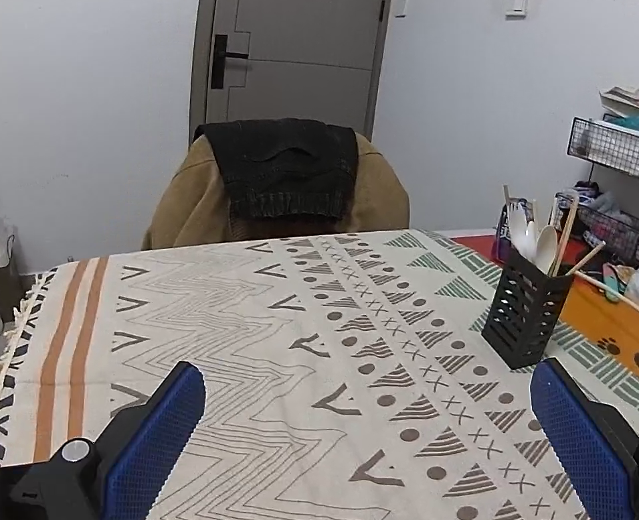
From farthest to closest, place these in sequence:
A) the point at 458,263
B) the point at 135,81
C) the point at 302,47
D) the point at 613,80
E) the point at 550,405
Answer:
the point at 302,47
the point at 135,81
the point at 613,80
the point at 458,263
the point at 550,405

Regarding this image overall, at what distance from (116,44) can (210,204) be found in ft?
3.914

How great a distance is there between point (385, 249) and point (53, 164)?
1.540 m

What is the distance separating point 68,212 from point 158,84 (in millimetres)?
684

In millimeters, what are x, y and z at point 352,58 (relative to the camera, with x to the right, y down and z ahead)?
(137, -949, 1781)

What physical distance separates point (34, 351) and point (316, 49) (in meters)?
1.726

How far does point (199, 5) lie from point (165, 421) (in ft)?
5.831

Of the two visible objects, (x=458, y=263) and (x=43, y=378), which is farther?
(x=458, y=263)

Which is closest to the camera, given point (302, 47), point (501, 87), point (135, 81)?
point (501, 87)

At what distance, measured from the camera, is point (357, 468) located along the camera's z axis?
0.995 feet

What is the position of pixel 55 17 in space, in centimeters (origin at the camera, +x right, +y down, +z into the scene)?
(-110.4, -94.8, 118.9)

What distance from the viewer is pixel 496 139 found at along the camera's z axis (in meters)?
1.233

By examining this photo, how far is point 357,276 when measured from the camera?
1.947 feet

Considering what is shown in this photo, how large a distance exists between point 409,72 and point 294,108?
550 millimetres

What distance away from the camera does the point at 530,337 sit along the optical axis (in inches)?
16.06

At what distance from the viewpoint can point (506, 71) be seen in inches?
44.66

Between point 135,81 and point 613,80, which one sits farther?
point 135,81

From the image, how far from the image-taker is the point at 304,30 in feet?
5.374

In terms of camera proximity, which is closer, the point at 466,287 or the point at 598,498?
the point at 598,498

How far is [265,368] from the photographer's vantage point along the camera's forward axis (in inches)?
15.88

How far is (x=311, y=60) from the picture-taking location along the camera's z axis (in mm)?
1719

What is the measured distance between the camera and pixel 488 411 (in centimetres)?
36.5

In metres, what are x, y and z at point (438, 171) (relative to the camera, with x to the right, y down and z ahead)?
(0.464, -0.350, 1.546)
